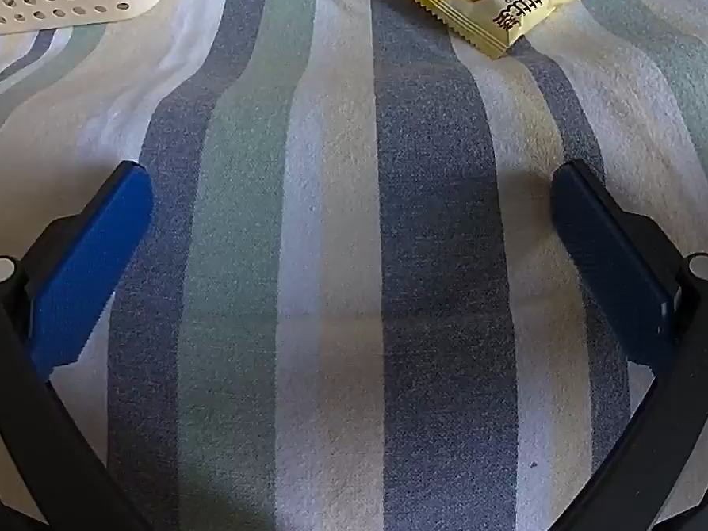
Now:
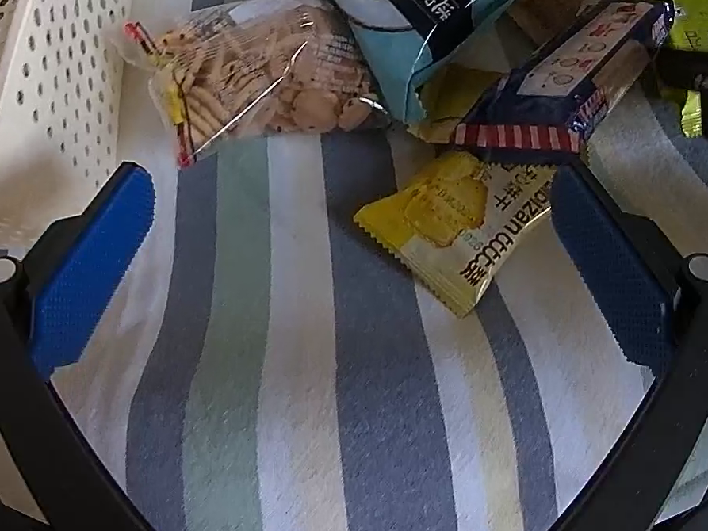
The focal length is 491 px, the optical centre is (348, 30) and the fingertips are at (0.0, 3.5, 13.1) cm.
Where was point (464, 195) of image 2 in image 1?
out of view
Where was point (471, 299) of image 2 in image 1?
[504, 43]
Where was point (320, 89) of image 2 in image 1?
out of view
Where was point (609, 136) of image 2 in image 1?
out of view
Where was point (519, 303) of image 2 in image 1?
[551, 51]
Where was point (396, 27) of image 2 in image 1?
out of view
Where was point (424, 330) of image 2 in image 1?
[460, 61]
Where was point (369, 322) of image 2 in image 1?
[406, 58]
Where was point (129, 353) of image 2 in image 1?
[164, 78]
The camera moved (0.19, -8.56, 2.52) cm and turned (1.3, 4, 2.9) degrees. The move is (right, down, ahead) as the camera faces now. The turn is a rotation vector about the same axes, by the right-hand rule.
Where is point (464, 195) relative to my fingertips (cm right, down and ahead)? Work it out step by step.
Same point in image 1: out of view, so can't triangulate
Depth ≈ 17.2 cm
Right of the camera ≈ 4.4 cm
Down from the camera ≈ 6.1 cm
Offset = (right, down, depth) − fingertips = (4.4, 6.1, 17.2) − (0.0, 3.5, 13.1) = (4.4, 2.6, 4.1) cm
If I closed now, would that point be between the fingertips? no
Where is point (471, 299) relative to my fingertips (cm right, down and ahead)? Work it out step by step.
Same point in image 1: (504, 43)
Lens distortion: too large to triangulate
Depth ≈ 14.3 cm
Right of the camera ≈ 4.1 cm
Down from the camera ≈ 9.0 cm
Offset = (right, down, depth) − fingertips = (4.1, 9.0, 14.3) − (0.0, 3.5, 13.1) = (4.1, 5.5, 1.2) cm
If I closed now, would that point be between the fingertips? no
